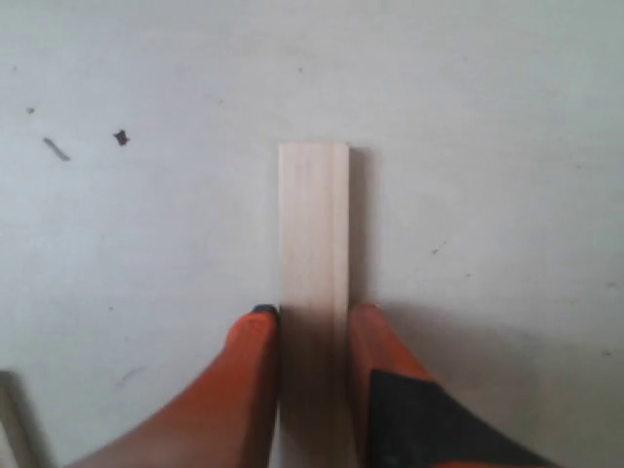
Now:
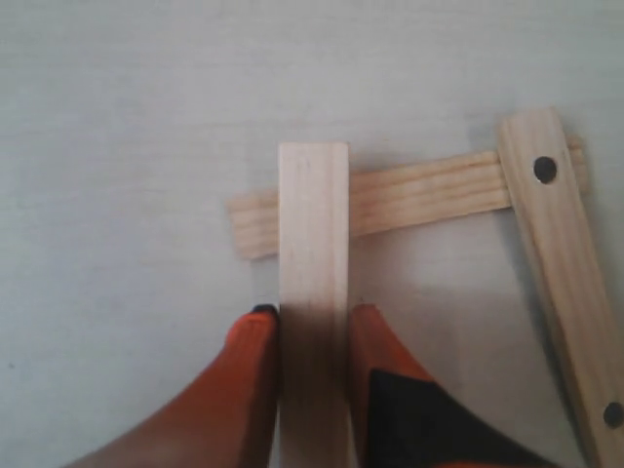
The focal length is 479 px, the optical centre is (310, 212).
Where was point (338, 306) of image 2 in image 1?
moved
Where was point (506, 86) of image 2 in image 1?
out of view
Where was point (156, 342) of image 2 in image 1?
[445, 70]
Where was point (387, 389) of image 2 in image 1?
on the gripper
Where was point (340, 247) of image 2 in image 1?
moved
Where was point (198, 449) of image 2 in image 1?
on the gripper
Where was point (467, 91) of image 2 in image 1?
out of view
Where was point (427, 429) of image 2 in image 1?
on the gripper
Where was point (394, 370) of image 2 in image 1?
on the gripper
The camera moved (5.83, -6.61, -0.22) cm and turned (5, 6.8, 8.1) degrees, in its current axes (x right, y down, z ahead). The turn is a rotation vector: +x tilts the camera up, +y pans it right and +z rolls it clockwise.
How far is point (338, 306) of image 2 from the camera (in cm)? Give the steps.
In image 1: it moved, so can't triangulate
Depth ≈ 10.7 cm
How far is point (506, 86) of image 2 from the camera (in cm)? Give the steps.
In image 1: out of view, so can't triangulate
Depth ≈ 15.2 cm
